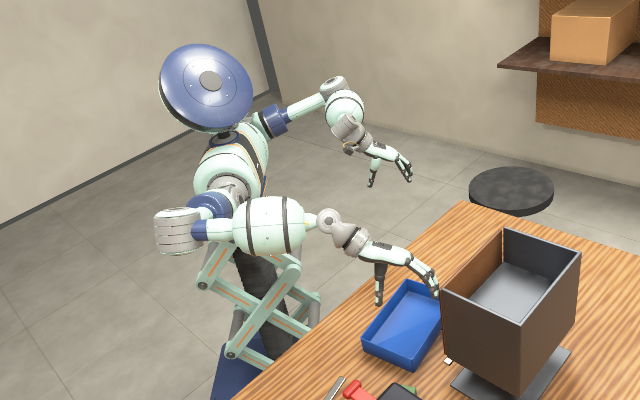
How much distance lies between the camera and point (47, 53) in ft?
13.144

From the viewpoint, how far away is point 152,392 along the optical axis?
2373mm

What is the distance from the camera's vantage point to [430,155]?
3702 millimetres

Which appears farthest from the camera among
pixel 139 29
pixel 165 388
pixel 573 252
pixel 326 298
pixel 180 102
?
pixel 139 29

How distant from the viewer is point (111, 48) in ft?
14.192

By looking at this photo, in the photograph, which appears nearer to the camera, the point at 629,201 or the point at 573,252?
the point at 573,252

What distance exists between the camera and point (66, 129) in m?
4.259

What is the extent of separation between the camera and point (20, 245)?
3761 mm

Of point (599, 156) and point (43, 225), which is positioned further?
point (43, 225)

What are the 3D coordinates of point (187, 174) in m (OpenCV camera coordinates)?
(-1.091, -0.210, 4.210)

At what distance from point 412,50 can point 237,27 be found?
2190 millimetres

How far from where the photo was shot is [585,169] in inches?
122.86

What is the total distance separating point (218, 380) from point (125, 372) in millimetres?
687

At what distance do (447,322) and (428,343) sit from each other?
0.795ft

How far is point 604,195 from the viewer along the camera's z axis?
115.64 inches

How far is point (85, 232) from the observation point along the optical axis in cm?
373.6

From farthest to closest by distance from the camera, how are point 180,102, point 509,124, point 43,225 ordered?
point 43,225
point 509,124
point 180,102

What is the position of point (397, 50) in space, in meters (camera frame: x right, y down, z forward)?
(0.563, -1.087, 3.717)

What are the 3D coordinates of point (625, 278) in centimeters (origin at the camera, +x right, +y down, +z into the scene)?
(85.7, 22.0, 143.5)

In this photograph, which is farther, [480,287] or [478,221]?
[478,221]

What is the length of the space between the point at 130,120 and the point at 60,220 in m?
1.129

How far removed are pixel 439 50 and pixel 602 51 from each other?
129.0 cm

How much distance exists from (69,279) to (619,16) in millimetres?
3371
